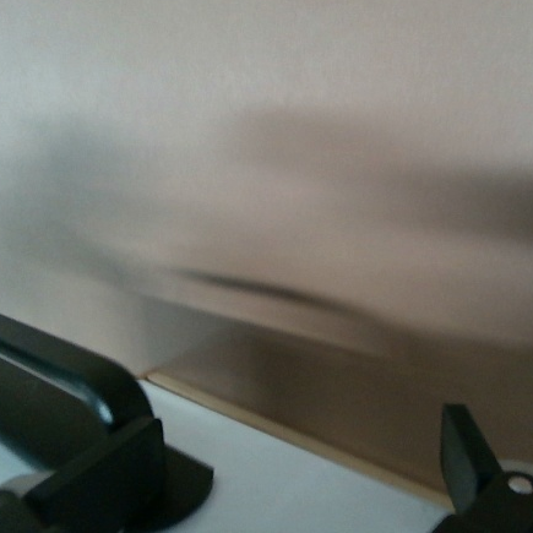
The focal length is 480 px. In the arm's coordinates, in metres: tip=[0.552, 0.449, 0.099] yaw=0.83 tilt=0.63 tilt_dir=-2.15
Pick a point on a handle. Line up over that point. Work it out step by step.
Handle: at (42, 355)
Going straight down, the gripper lands at: (429, 322)
Error right in the image ≈ -0.130 m
Error up in the image ≈ -0.003 m
Image right, in the arm's axes = (cos(yaw), sin(yaw)) = (cos(0.83), sin(0.83)) = (0.675, 0.738)
Image up, in the arm's axes = (-sin(yaw), cos(yaw)) = (-0.738, 0.675)
Move = error right × image right + error up × image up = -0.130 × (0.675, 0.738) + (-0.003) × (-0.738, 0.675) = (-0.086, -0.098) m
Target = tip + move = (0.552, 0.449) + (-0.086, -0.098) = (0.466, 0.351) m
Distance to move = √((-0.086)² + (-0.098)²) = 0.130 m
Lined up before moving (within 0.02 m)? 0.130 ≥ 0.02, so no
